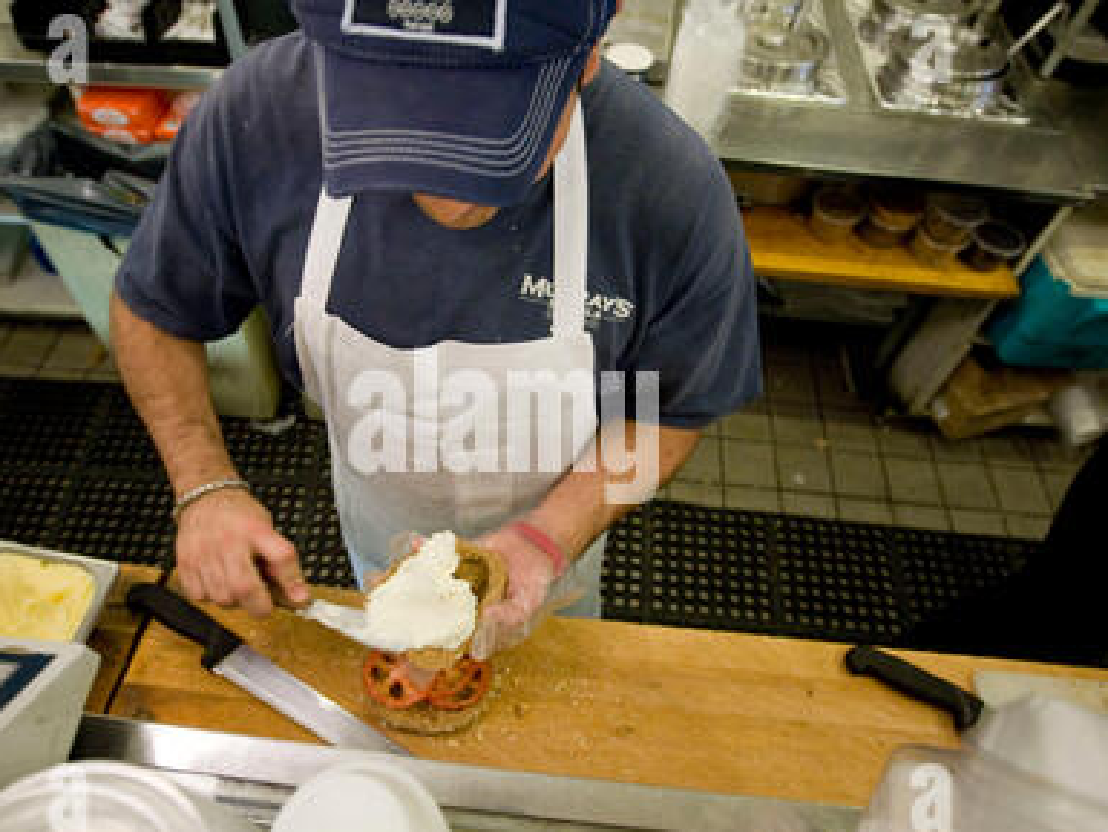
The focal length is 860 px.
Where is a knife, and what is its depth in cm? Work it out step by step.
Pixel: (257, 672)
Edges: (130, 588), (407, 752)
Size in the image = √((407 − 130)² + (752 − 588)²) = 322 px
True size ≈ 28.4 cm
Distance from the camera = focal length × true size / size in the image = 860 × 28.4 / 322 = 75.9 cm
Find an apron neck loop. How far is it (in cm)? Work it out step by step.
Pixel: (571, 231)
Edges: (568, 335), (577, 96)
Size in the image = √((577 − 568)² + (335 − 96)²) = 239 px
True size ≈ 20.7 cm
Distance from the camera = focal length × true size / size in the image = 860 × 20.7 / 239 = 74.5 cm
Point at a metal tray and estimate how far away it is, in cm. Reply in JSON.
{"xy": [58, 557], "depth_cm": 87.0}
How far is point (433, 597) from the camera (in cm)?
75.7
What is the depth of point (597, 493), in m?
0.924
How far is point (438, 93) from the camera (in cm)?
60.3
